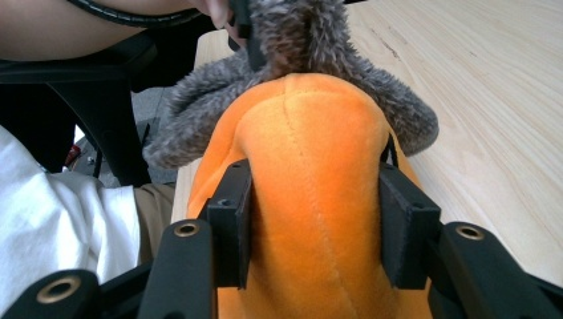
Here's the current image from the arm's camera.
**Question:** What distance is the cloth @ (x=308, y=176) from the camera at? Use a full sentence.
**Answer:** The z-distance from the camera to the cloth @ (x=308, y=176) is 8.1 cm.

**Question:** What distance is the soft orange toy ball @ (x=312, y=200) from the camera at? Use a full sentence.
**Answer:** The z-distance from the camera to the soft orange toy ball @ (x=312, y=200) is 8.0 cm.

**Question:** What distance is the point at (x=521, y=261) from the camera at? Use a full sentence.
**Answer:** The z-distance from the camera to the point at (x=521, y=261) is 17.6 cm.

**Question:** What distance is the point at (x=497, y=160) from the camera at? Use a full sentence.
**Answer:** The z-distance from the camera to the point at (x=497, y=160) is 23.0 cm.

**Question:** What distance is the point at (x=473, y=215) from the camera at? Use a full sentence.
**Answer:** The z-distance from the camera to the point at (x=473, y=215) is 20.0 cm.

